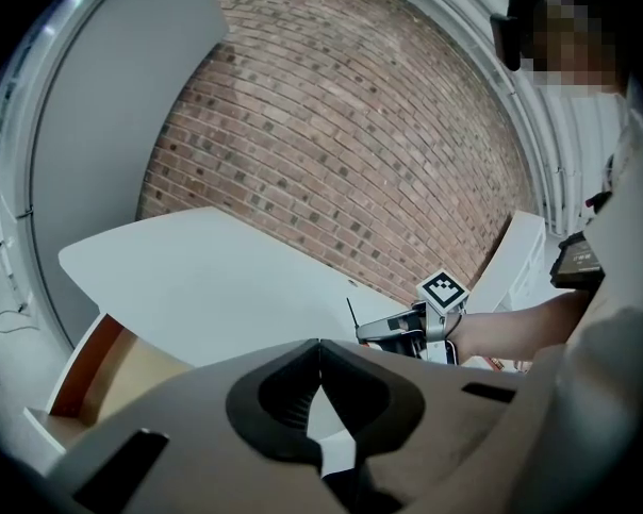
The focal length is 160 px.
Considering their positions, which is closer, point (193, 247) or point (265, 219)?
point (193, 247)

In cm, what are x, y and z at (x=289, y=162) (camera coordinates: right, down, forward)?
(-13.3, -39.4, 61.0)

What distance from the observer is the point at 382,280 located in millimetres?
898

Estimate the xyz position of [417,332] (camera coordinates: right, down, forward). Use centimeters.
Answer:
(15.0, 11.6, 21.5)

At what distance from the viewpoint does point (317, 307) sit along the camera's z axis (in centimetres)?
42.3

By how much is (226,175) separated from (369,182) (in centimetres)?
62.9

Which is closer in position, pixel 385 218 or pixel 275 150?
pixel 275 150

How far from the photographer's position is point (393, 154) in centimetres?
65.2

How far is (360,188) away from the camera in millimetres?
694

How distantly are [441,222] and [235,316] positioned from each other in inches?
42.23

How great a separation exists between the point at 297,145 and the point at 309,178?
147 mm

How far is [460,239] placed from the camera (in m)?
0.89

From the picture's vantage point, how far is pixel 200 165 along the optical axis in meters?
0.54

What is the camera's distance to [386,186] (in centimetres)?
70.6

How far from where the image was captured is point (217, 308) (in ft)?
0.78

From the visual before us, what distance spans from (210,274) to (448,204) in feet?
3.75

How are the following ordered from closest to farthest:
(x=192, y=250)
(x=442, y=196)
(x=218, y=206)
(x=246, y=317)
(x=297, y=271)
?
(x=246, y=317)
(x=192, y=250)
(x=297, y=271)
(x=218, y=206)
(x=442, y=196)

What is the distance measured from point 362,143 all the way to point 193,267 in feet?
2.50

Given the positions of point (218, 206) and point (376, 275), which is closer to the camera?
point (218, 206)

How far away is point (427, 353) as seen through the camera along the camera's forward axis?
189 millimetres

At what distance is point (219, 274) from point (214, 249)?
102 mm

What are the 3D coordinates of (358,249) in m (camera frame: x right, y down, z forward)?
(0.185, -0.038, 0.803)

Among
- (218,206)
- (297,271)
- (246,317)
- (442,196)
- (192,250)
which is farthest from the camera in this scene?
(442,196)
